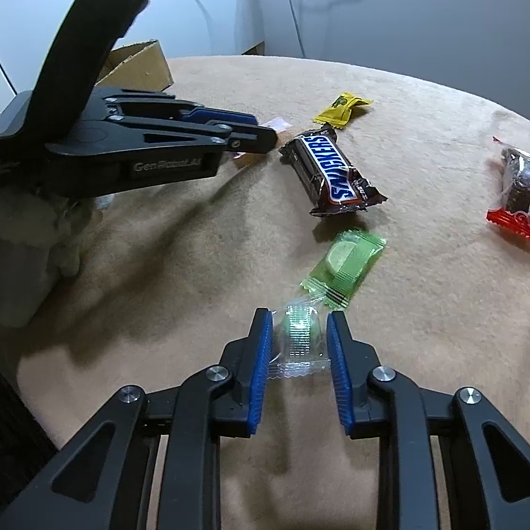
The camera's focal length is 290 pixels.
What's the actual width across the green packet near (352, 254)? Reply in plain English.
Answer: It's about 2.3 cm across.
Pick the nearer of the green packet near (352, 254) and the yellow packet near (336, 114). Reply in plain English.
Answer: Should be the green packet.
